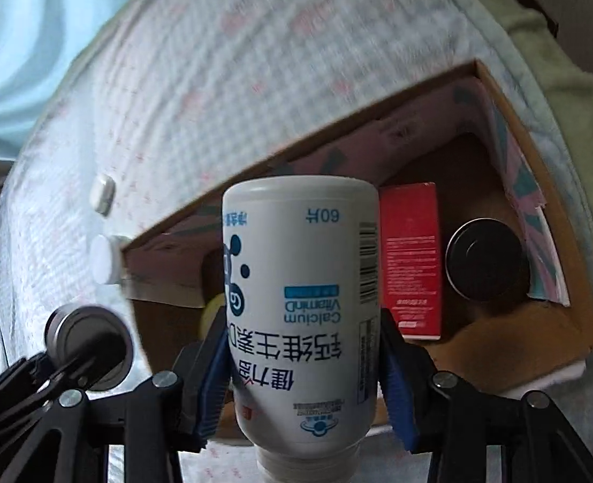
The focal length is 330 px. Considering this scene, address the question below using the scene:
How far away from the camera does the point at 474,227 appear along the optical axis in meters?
0.183

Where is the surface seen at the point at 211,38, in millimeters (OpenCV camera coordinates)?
(-110, -258, 353)

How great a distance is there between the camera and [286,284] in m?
0.079

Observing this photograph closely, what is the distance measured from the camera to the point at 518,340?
154 millimetres

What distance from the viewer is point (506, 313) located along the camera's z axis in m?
0.190

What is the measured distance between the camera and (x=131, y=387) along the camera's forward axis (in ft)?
1.350

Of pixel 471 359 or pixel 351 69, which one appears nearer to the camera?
pixel 471 359

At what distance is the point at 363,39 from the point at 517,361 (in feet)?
0.947

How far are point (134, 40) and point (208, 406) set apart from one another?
1.951ft

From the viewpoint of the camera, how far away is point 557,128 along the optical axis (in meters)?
0.184

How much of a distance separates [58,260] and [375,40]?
0.655 m

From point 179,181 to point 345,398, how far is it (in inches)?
13.44

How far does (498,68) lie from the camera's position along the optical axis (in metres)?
0.202

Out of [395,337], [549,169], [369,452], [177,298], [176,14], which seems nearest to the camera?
[395,337]

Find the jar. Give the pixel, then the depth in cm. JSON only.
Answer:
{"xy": [86, 339], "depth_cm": 14.9}

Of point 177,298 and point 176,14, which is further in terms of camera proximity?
point 176,14

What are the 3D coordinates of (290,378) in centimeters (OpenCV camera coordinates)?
(-0.2, 3.6, 8.1)

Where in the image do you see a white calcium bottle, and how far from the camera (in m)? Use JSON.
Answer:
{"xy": [301, 295], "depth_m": 0.079}

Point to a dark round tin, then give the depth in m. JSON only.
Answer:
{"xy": [488, 257], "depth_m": 0.177}

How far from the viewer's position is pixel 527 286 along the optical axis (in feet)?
0.615
